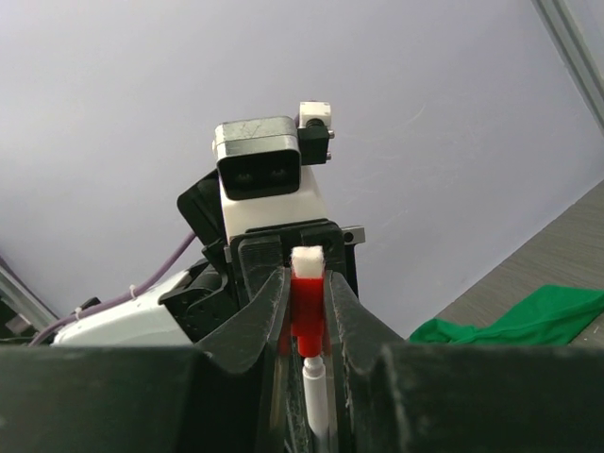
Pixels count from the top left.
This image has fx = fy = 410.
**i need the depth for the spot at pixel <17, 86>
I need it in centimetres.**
~63.4 cm

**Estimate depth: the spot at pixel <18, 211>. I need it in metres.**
~0.663 m

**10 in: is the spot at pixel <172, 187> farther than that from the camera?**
Yep

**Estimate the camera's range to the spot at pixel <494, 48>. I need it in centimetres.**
~71.6 cm

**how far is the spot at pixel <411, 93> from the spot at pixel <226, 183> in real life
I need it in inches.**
~22.9 in

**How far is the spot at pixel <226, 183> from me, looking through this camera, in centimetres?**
~21.9 cm

